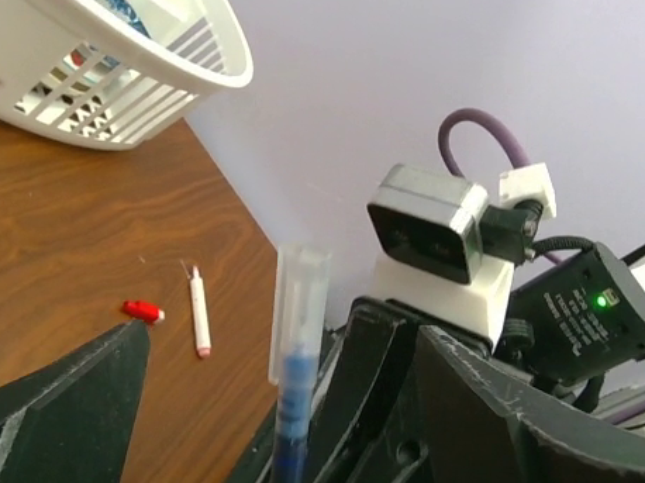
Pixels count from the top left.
Prompt: Applying a synthetic depth-of-field filter focused right near the lens, which would lose more detail, the blue pen near (295, 361) or the white pen near (197, 296)?
Response: the white pen

Prompt: To make space for a caption beside the blue pen near (295, 361), away from the white pen near (197, 296), should the image be padded on the left or right edge?
Response: right

Prompt: After swapping the white pen near (197, 296) with the blue pen near (295, 361), is the blue pen near (295, 361) on the left or right side of the white pen near (197, 296), as seen by the camera?
Response: left

